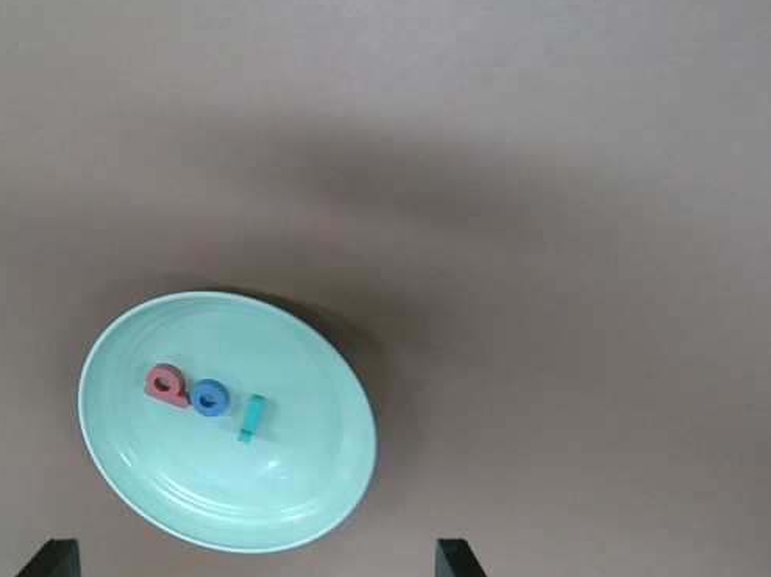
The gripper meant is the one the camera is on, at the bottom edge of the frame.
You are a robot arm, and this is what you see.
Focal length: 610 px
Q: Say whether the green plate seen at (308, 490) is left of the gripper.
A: No
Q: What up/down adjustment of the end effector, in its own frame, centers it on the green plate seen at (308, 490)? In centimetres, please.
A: Down by 7.6 cm
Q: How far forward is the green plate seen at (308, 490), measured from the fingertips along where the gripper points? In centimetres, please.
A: ~25.0 cm
